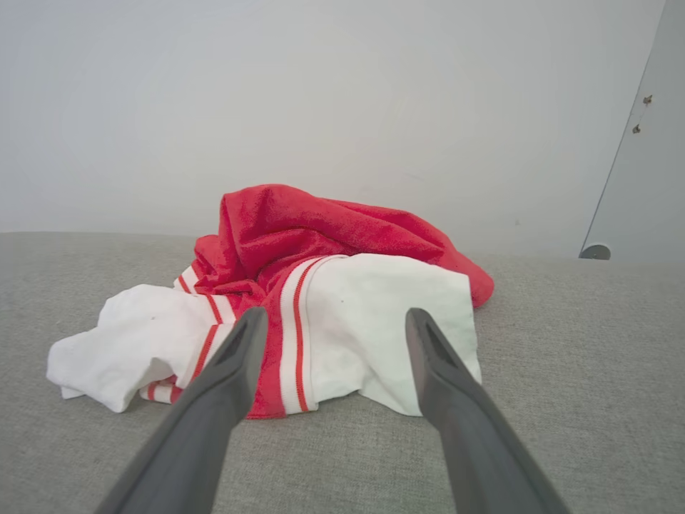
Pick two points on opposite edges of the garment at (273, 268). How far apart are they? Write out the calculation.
Real size ≈ 14.1 cm
Edge pixels: (266, 417), (277, 186)
Size in the image = √((277 − 266)² + (417 − 186)²) = 231 px
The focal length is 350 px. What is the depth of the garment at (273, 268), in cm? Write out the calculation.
Distance from the camera = focal length × real size ÷ size in the image = 350 × 14.1 ÷ 231 = 21.4 cm
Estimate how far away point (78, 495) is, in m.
0.171
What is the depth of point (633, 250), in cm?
53.2
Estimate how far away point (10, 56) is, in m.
0.529
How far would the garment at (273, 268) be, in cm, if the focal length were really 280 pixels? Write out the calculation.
Distance from the camera = focal length × real size ÷ size in the image = 280 × 14.1 ÷ 231 = 17.1 cm
